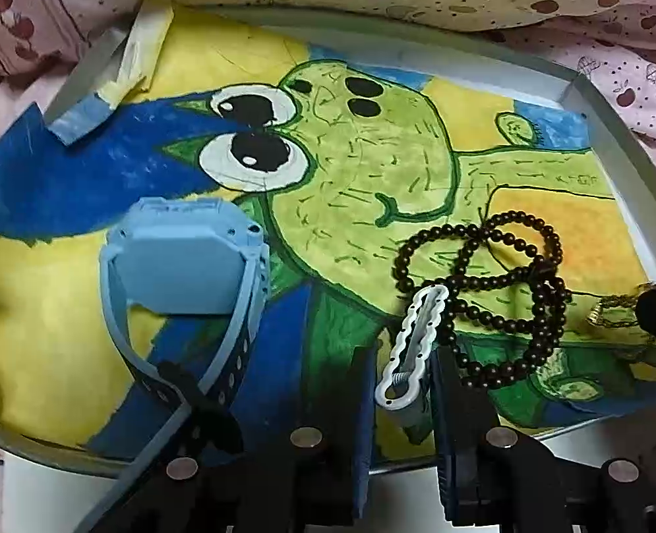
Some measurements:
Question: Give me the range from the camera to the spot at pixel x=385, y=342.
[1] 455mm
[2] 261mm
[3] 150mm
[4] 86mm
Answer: [3] 150mm

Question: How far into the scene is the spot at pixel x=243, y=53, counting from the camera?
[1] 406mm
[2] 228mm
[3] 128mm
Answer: [2] 228mm

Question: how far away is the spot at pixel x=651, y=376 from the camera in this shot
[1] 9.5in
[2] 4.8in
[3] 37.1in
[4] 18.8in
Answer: [2] 4.8in

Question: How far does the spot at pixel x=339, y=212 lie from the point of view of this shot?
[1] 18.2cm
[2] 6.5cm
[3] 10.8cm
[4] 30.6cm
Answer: [1] 18.2cm

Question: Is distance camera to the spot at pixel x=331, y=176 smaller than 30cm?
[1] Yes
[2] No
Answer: [1] Yes

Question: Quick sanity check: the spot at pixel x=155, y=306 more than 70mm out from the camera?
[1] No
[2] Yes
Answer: [2] Yes

